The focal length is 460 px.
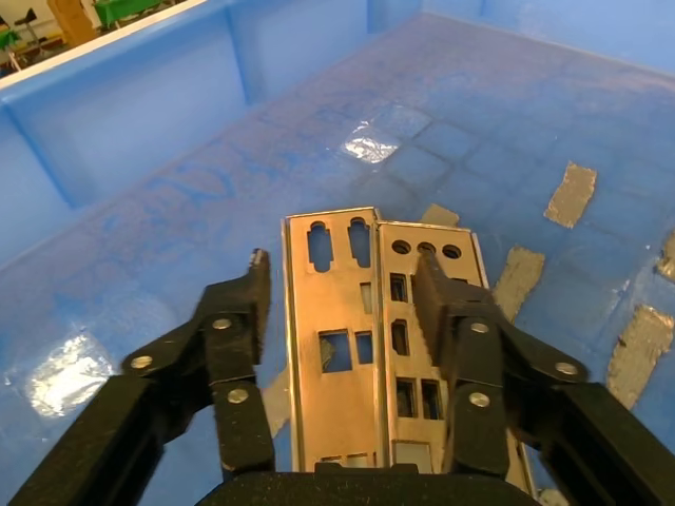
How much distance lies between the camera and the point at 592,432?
8.9 centimetres

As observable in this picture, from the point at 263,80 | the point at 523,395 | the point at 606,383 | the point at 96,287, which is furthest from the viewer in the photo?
the point at 263,80

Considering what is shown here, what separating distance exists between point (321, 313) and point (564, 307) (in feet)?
0.32

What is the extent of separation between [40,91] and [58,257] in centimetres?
7.8

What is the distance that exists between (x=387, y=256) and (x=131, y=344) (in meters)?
0.11

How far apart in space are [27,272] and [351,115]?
19.9 cm

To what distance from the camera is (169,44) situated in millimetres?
237

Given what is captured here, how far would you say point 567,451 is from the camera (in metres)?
0.10

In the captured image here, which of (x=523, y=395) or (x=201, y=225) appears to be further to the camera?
(x=201, y=225)

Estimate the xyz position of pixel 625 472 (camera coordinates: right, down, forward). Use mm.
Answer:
(50, 38, 80)

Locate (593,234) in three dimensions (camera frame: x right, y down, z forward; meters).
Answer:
(0.117, -0.008, 0.213)

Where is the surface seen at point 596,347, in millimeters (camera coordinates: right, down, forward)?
(98, 36, 175)

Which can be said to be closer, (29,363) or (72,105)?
(29,363)

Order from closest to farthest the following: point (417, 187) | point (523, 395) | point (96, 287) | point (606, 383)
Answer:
point (523, 395) < point (606, 383) < point (96, 287) < point (417, 187)

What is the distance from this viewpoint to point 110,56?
8.55 inches

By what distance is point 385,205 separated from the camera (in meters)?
0.23

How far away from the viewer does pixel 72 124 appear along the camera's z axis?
21.7 centimetres

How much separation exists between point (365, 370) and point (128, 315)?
0.11 meters

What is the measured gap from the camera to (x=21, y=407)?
170mm

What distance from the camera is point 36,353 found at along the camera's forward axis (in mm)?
185

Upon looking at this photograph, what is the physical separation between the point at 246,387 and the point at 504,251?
151mm

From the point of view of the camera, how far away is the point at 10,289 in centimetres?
20.9

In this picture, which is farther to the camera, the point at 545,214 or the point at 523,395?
the point at 545,214
